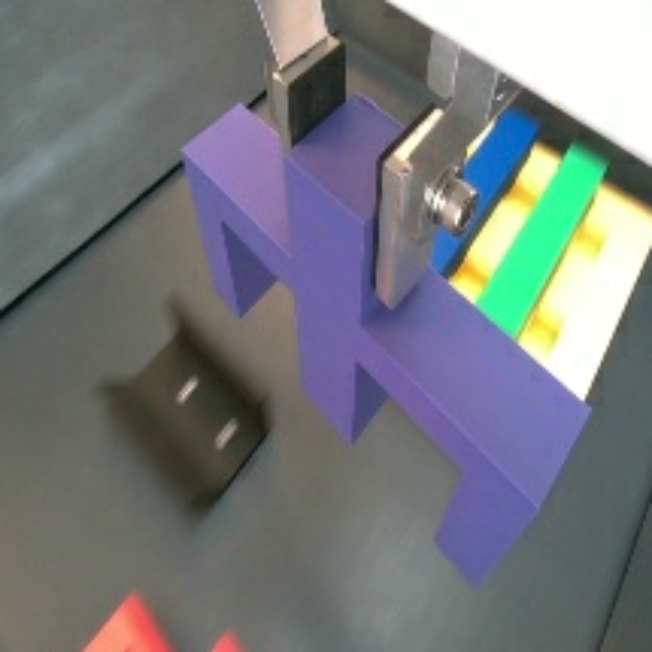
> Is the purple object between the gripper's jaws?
Yes, it is.
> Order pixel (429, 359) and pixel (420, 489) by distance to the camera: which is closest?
Pixel (429, 359).
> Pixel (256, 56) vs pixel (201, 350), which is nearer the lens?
Pixel (201, 350).
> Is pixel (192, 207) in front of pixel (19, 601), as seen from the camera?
No.
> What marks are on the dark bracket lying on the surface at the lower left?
Two short, light slots
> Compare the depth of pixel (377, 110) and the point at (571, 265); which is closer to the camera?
Pixel (377, 110).
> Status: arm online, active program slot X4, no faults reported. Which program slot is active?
Slot X4
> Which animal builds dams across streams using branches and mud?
A beaver
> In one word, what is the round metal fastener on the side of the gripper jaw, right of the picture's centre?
Bolt
